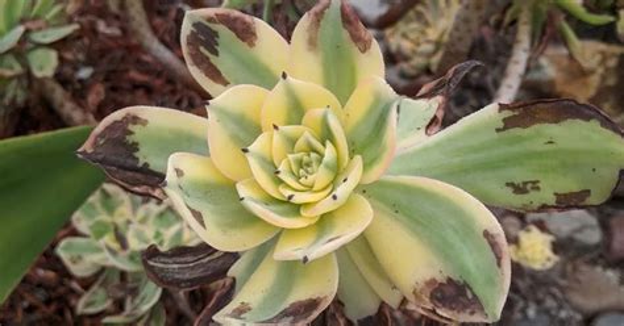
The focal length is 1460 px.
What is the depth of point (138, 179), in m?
0.636
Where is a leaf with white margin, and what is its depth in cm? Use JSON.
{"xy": [144, 145], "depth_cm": 63.9}
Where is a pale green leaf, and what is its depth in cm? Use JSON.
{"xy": [440, 247], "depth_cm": 60.7}
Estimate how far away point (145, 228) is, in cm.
85.1
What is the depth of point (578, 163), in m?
0.616
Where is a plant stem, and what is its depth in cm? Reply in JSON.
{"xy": [516, 59], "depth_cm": 88.0}
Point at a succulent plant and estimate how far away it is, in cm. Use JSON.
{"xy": [533, 249], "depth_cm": 94.0}
